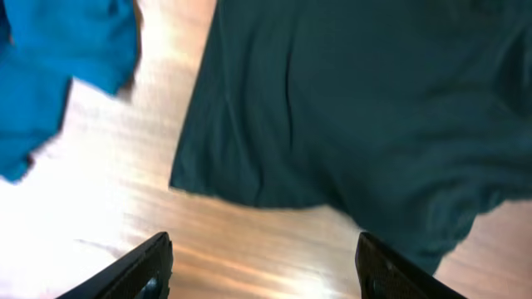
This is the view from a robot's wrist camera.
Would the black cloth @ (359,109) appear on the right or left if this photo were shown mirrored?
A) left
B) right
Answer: A
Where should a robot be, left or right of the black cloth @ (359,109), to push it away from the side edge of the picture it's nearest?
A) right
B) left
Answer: A
